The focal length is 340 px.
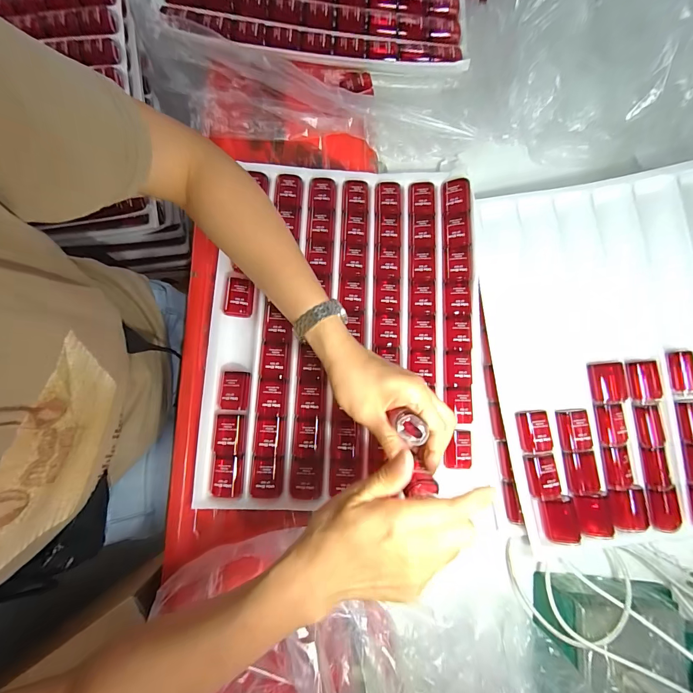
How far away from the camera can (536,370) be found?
384 millimetres

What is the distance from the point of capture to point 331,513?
0.244 meters

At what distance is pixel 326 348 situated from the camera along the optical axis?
0.935ft

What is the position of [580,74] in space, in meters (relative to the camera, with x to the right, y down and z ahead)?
(0.278, -0.323, 0.402)

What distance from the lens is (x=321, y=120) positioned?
1.357 ft

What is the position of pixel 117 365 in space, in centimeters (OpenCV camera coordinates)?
(-21.4, 1.8, 31.7)

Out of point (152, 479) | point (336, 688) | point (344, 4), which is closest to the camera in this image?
point (336, 688)

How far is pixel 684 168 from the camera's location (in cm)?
37.3

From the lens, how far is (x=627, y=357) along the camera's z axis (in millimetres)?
374

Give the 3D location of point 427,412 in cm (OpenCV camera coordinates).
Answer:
(6.5, 5.3, 27.2)

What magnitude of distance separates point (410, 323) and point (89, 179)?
30.8 centimetres

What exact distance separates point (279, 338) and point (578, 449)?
0.339m

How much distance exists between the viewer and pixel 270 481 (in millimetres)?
346

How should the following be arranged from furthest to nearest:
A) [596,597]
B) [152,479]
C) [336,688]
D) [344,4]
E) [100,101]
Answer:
1. [344,4]
2. [152,479]
3. [596,597]
4. [336,688]
5. [100,101]

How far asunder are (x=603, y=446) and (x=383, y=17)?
0.585 meters

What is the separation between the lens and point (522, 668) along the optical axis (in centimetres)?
31.0

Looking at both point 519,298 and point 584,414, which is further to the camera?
point 519,298

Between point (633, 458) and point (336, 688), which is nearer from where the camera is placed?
point (336, 688)

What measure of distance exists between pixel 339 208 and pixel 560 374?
12.64 inches

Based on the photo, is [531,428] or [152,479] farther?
[152,479]

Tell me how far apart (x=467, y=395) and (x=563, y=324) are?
144 millimetres

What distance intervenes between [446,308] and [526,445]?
0.170 metres

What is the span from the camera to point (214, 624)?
233 millimetres
